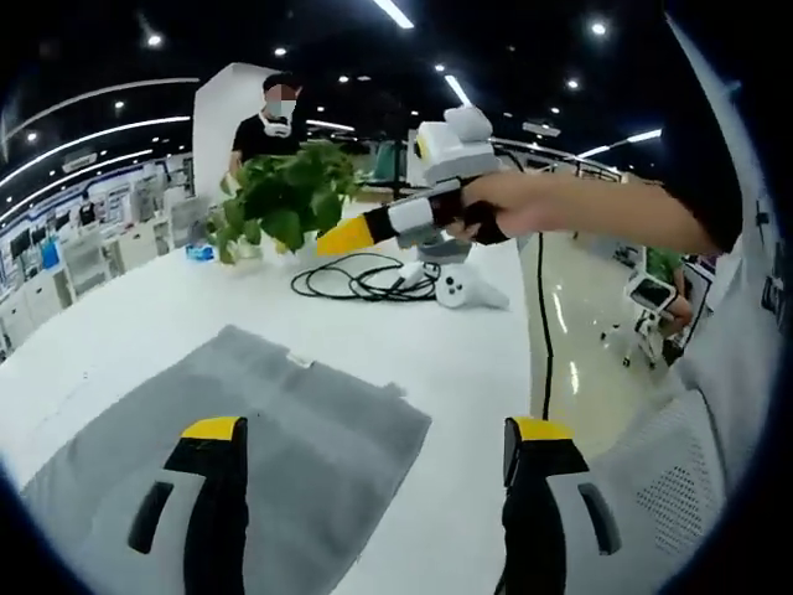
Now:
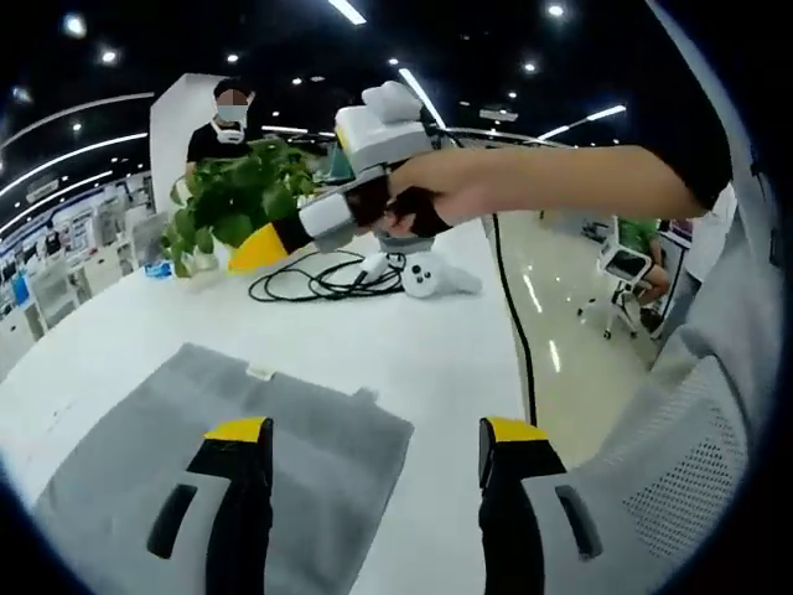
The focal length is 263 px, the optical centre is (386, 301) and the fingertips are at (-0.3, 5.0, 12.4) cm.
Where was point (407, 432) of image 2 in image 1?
[426, 425]
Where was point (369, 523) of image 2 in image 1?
[382, 501]
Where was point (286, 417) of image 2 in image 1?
[320, 401]
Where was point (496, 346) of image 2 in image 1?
[516, 360]
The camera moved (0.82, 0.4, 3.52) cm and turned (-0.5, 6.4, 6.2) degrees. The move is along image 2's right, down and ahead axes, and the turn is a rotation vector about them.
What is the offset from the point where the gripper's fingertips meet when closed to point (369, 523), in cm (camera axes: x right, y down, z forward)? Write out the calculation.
Same point in image 1: (382, 501)
Lens distortion: too large to triangulate
Estimated depth: about 13.6 cm
Right of the camera: about -1.2 cm
Down from the camera: about 15.8 cm
From the fingertips = (right, down, depth) - fingertips = (-1.2, 15.8, 13.6) - (-0.3, 5.0, 12.4) = (-0.9, 10.8, 1.2) cm
Would the fingertips close on that exact spot? no
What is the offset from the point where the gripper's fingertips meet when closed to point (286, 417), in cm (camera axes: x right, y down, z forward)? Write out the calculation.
Same point in image 1: (320, 401)
Lens distortion: too large to triangulate
Estimated depth: about 22.2 cm
Right of the camera: about -9.5 cm
Down from the camera: about 11.1 cm
From the fingertips = (right, down, depth) - fingertips = (-9.5, 11.1, 22.2) - (-0.3, 5.0, 12.4) = (-9.2, 6.1, 9.8) cm
Would the fingertips close on that exact spot? no
